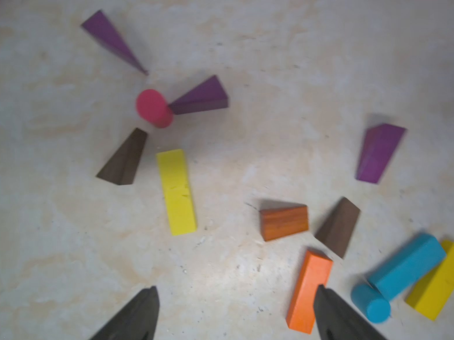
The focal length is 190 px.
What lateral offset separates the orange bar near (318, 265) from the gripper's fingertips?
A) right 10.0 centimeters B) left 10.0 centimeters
A)

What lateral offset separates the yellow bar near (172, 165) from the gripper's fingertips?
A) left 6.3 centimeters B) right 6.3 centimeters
A)

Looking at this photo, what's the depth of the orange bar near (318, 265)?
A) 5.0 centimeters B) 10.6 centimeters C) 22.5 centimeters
C)

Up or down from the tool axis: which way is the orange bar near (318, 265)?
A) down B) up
A)

